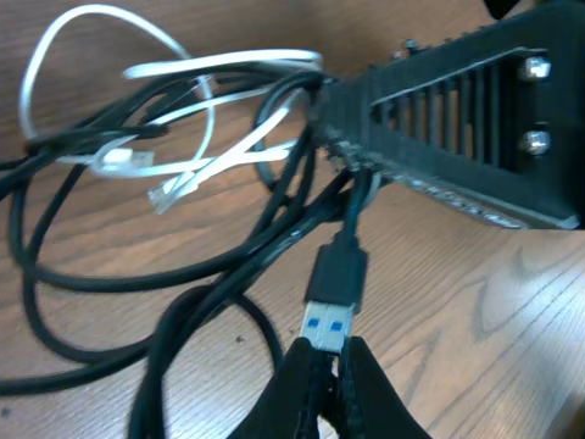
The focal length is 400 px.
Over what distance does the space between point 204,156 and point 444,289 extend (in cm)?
25.0

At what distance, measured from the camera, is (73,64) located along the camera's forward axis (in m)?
0.281

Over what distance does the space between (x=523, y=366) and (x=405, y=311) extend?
0.165 m

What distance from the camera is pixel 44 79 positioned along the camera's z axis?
271 millimetres

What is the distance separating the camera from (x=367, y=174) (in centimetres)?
12.2

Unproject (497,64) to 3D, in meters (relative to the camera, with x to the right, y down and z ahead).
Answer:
(0.061, -0.046, 0.111)

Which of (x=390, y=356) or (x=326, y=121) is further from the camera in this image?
(x=390, y=356)

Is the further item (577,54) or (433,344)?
(433,344)

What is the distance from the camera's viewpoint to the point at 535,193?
0.340 feet

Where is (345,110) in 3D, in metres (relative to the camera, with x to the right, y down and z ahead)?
(0.016, -0.032, 0.116)

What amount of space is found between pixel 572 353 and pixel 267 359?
1.235 ft

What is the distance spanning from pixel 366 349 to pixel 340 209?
0.052 metres

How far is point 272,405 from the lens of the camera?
0.207 ft

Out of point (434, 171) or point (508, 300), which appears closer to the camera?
point (434, 171)

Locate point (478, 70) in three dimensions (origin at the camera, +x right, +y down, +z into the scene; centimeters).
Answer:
(5.5, -4.4, 11.2)

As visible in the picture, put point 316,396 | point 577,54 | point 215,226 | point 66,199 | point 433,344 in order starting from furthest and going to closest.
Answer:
1. point 433,344
2. point 215,226
3. point 66,199
4. point 577,54
5. point 316,396

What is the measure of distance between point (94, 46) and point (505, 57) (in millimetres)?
278

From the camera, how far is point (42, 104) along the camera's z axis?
0.877 ft

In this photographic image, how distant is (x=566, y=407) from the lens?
0.405m

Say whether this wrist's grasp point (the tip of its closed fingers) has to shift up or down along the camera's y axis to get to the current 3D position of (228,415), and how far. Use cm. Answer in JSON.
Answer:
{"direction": "down", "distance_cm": 9.8}

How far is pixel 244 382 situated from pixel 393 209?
0.649 feet

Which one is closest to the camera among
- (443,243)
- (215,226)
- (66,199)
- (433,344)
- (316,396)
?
(316,396)

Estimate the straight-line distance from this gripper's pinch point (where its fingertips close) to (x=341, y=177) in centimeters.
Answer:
6.1

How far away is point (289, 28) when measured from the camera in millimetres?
363

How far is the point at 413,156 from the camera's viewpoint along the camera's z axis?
0.369 feet

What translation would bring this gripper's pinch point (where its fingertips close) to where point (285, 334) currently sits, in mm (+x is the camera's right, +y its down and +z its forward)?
(-13, 52, 203)

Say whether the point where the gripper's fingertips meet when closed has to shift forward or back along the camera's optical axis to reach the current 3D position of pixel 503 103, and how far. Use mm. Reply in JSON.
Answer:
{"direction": "forward", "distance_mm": 19}
